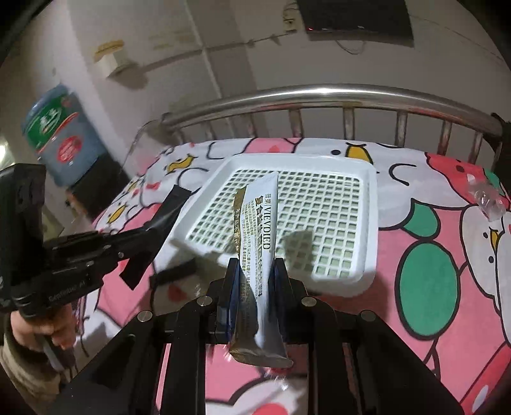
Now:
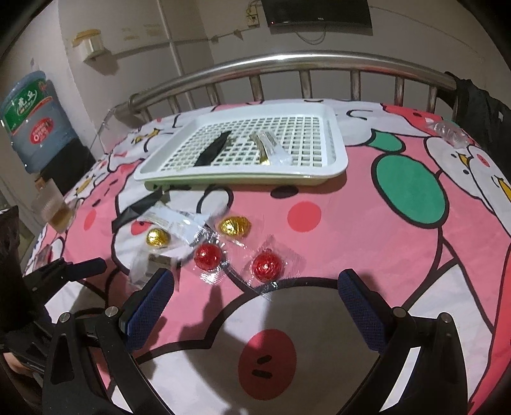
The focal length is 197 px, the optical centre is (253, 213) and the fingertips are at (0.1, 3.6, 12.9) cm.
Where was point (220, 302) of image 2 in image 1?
[242, 379]
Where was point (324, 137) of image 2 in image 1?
[361, 218]
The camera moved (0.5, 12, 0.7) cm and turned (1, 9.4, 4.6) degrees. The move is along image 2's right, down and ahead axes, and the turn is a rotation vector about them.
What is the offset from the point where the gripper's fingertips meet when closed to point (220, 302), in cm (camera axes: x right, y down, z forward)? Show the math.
Match in image 1: (242, 379)
Lens distortion: too large to triangulate
Depth by eye ~ 15.2 cm
Right of the camera ~ -2.8 cm
Down from the camera ~ 7.5 cm
From the fingertips = (right, down, depth) - fingertips = (-2.8, 7.5, 15.2) - (0.1, 3.6, 12.9) = (-2.9, 3.9, 2.3) cm
Between the fingers? no
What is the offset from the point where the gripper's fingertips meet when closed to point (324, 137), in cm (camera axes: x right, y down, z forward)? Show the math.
Match in image 1: (361, 218)
Lens distortion: too large to triangulate
Depth by eye ~ 27.8 cm
Right of the camera ~ 11.2 cm
Down from the camera ~ -11.9 cm
From the fingertips = (right, down, depth) - fingertips = (11.2, -11.9, 27.8) - (0.1, 3.6, 12.9) = (11.1, -15.5, 14.9) cm
Between the fingers? no
